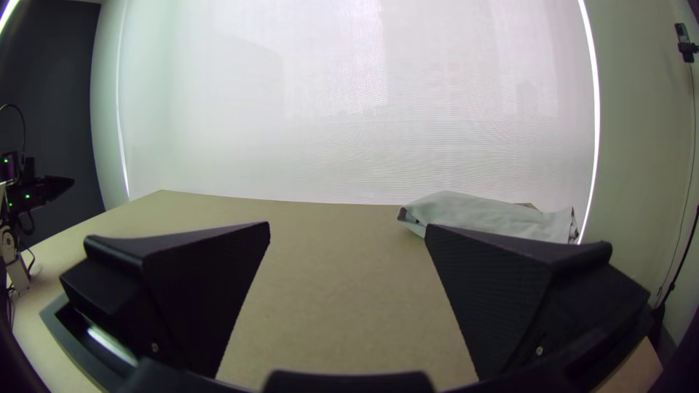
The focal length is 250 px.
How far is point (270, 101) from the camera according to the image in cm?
62.5

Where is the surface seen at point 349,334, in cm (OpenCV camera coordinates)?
(0.2, 16.9, 21.0)

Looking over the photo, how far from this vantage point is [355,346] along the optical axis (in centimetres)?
19.4

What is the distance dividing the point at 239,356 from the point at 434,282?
0.797 ft

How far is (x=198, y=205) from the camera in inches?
23.95

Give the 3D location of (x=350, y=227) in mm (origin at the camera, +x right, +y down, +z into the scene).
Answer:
(4, 117, 467)

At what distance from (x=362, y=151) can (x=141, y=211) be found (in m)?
0.675

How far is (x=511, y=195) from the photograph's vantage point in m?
0.527

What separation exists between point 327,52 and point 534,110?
537 millimetres

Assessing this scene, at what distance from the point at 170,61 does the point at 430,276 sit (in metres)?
1.000

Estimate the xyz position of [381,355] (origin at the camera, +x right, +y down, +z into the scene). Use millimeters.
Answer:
(30, 174, 180)

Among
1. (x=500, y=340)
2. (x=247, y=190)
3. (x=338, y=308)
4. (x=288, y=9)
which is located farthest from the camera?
(x=247, y=190)

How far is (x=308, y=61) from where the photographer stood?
58.4 cm

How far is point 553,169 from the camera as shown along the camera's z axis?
1.604 ft

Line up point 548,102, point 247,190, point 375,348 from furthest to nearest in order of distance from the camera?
1. point 247,190
2. point 548,102
3. point 375,348

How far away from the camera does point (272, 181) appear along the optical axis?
663 millimetres

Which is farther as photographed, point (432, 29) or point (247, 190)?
point (247, 190)

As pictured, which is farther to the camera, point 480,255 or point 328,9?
point 328,9

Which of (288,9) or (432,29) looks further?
(288,9)

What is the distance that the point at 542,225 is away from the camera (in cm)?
34.7

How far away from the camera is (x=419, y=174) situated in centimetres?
57.2

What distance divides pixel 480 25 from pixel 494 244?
0.611 meters

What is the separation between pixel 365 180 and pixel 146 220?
593 mm
